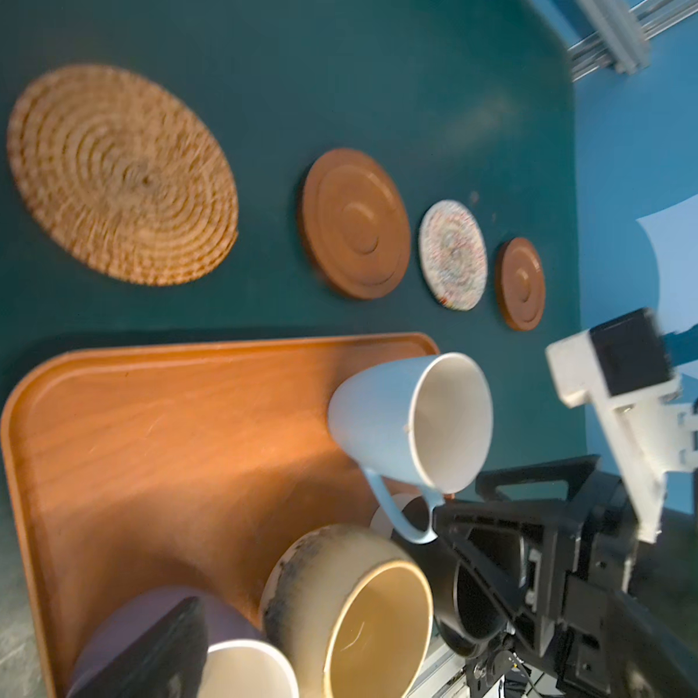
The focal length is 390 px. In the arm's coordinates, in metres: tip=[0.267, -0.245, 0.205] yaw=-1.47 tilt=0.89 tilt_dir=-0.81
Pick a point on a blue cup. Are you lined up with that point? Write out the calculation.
Blue cup: at (382, 416)
Where the gripper would land if lowered straight down: (172, 487)
Error right in the image ≈ 0.093 m
Error up in the image ≈ 0.036 m
Image right, in the arm's axes = (cos(yaw), sin(yaw)) = (cos(-1.47), sin(-1.47)) = (0.101, -0.995)
Image up, in the arm's axes = (-sin(yaw), cos(yaw)) = (0.995, 0.101)
Move = error right × image right + error up × image up = 0.093 × (0.101, -0.995) + 0.036 × (0.995, 0.101) = (0.045, -0.089) m
Target = tip + move = (0.267, -0.245) + (0.045, -0.089) = (0.312, -0.334) m
Length of the move = √(0.045² + (-0.089)²) = 0.100 m
Lined up (within 0.02 m)? 0.100 ≥ 0.02, so no
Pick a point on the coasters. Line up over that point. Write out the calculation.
Coasters: at (356, 223)
Where the gripper would land if lowered straight down: (172, 487)
Error right in the image ≈ 0.126 m
Error up in the image ≈ 0.178 m
Image right, in the arm's axes = (cos(yaw), sin(yaw)) = (cos(-1.47), sin(-1.47)) = (0.101, -0.995)
Image up, in the arm's axes = (-sin(yaw), cos(yaw)) = (0.995, 0.101)
Move = error right × image right + error up × image up = 0.126 × (0.101, -0.995) + 0.178 × (0.995, 0.101) = (0.190, -0.107) m
Target = tip + move = (0.267, -0.245) + (0.190, -0.107) = (0.457, -0.352) m
Length of the move = √(0.190² + (-0.107)²) = 0.218 m
Lined up already (within 0.02 m)? 0.218 ≥ 0.02, so no
